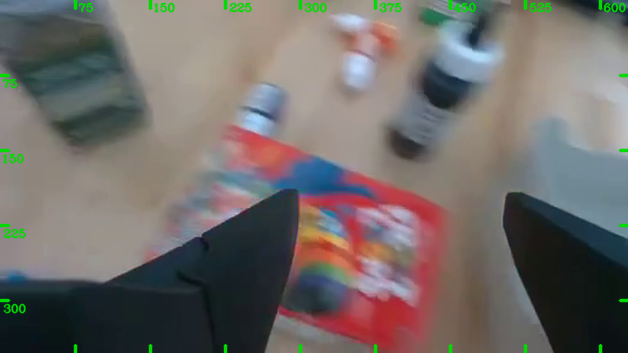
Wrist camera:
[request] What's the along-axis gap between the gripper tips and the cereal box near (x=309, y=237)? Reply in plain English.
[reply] The fingertips would draw even with the cereal box near (x=309, y=237) after a forward move of 53 mm.
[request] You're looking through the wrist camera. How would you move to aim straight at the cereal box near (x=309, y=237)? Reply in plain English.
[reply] Before approaching the cereal box near (x=309, y=237), the arm must first move 39 mm left and 48 mm down.
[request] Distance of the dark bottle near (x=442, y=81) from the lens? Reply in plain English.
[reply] The range from the camera to the dark bottle near (x=442, y=81) is 199 mm.
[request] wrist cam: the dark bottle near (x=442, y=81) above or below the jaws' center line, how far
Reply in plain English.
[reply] In the eye-in-hand camera, the up/down gap between the gripper's aim and the dark bottle near (x=442, y=81) is 12 mm up.
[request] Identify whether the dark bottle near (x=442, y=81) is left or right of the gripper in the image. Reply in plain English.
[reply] To bring the tool in line with the dark bottle near (x=442, y=81), nudge it right.
